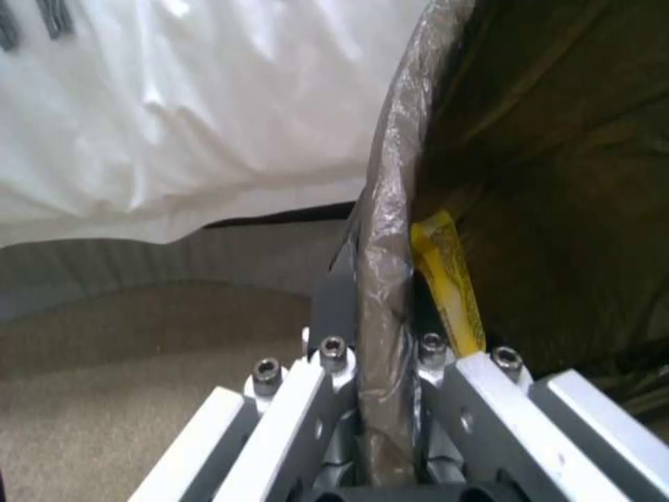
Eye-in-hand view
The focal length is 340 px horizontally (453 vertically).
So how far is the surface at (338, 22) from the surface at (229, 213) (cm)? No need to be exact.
~23 cm

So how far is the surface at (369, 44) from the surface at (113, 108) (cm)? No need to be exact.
~24 cm

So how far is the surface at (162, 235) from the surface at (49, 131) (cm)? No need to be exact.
~14 cm

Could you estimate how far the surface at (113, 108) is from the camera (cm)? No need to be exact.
~31 cm

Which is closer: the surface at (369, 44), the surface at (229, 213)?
The surface at (369, 44)

